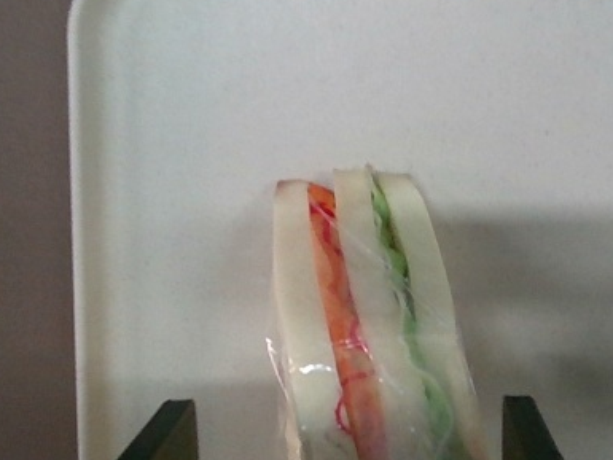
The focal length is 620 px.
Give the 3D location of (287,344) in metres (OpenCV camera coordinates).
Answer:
(-0.004, 0.028, 0.157)

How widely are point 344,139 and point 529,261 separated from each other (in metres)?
0.076

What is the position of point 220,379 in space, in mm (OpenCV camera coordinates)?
(-29, 52, 228)

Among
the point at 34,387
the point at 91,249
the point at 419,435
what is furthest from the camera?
the point at 34,387

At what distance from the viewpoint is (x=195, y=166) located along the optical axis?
0.216 m

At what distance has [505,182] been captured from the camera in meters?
0.204

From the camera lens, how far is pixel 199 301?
0.224 meters

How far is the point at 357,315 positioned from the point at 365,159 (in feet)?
0.231

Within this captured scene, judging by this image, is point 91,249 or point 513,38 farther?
point 91,249

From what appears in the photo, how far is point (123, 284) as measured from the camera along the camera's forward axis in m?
0.226

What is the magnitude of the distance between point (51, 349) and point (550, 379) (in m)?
0.179

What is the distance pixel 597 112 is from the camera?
0.642 feet

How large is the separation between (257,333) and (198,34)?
0.342ft

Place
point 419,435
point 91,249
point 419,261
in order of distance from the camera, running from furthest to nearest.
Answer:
point 91,249, point 419,261, point 419,435

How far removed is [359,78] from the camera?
0.204 m

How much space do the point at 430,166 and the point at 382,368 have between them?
0.085 metres

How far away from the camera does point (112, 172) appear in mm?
219

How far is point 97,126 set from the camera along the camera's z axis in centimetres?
21.5

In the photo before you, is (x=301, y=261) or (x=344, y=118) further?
(x=344, y=118)

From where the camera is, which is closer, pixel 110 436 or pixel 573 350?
pixel 573 350

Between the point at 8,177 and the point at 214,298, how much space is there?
0.084m

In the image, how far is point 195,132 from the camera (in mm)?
214

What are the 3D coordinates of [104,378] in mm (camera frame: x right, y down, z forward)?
(-69, 51, 229)
